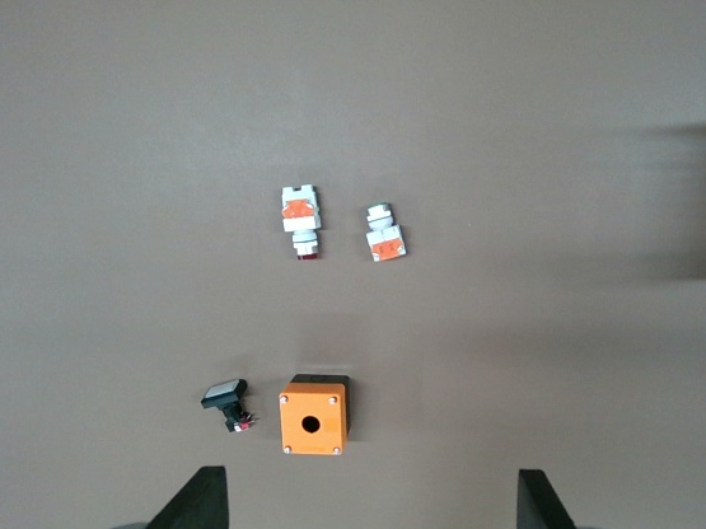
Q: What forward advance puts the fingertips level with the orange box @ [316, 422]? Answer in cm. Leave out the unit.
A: 41.4
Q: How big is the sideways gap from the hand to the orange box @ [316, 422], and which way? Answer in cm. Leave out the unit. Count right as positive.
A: -9.4
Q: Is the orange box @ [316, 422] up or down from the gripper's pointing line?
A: down
